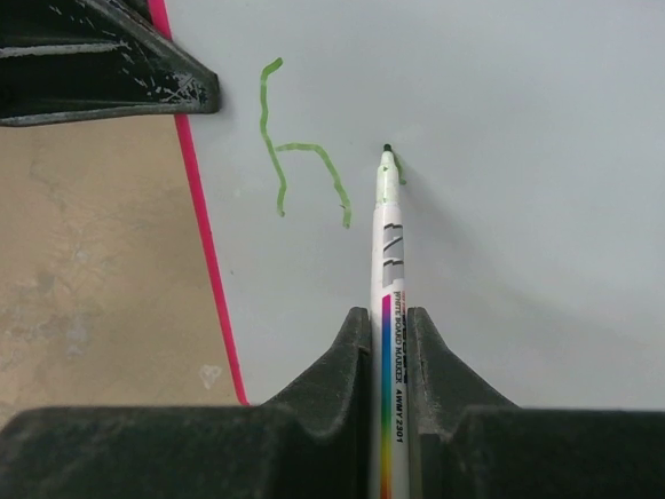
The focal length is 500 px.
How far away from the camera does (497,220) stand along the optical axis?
0.20 metres

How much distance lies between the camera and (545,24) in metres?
0.16

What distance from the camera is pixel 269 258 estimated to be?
246 millimetres

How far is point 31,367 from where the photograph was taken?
39.2cm

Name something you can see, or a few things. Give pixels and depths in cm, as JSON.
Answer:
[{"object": "white marker", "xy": [389, 253], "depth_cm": 14.5}, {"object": "whiteboard", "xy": [588, 156], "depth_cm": 17.6}]

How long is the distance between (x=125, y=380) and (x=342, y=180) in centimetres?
25.7

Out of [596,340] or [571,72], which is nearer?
[571,72]

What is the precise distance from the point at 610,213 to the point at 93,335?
360 millimetres

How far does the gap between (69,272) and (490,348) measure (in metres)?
0.33

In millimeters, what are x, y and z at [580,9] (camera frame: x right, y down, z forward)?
(79, -76, 150)

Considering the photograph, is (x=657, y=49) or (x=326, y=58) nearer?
(x=657, y=49)

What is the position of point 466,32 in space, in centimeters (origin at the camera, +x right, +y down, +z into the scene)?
(4.5, -7.3, 16.4)

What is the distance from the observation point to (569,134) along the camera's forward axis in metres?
0.17

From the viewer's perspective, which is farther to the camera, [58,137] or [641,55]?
[58,137]

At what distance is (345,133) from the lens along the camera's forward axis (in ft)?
0.65

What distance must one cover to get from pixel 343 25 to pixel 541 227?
0.358 ft

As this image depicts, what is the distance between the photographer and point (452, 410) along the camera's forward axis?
2.90 inches

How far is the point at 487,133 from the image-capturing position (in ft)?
0.60
